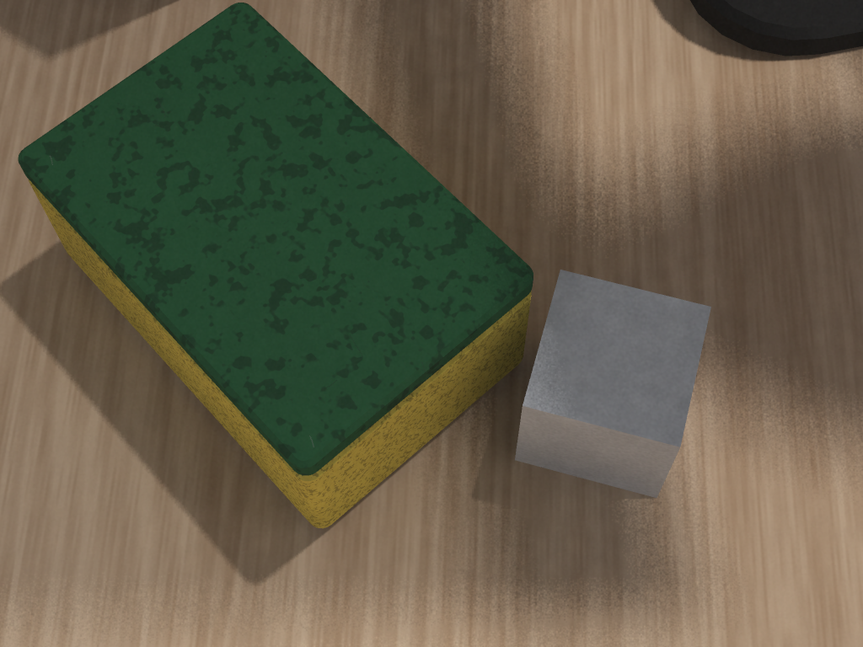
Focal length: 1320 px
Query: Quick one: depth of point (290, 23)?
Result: about 319 millimeters
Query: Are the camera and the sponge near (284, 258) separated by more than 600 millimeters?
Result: no
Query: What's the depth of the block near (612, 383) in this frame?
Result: about 245 millimeters
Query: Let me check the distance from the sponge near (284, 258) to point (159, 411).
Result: about 51 millimeters
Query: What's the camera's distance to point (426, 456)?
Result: about 271 millimeters
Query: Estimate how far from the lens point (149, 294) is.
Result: about 244 millimeters
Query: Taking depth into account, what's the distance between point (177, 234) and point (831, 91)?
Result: about 158 millimeters
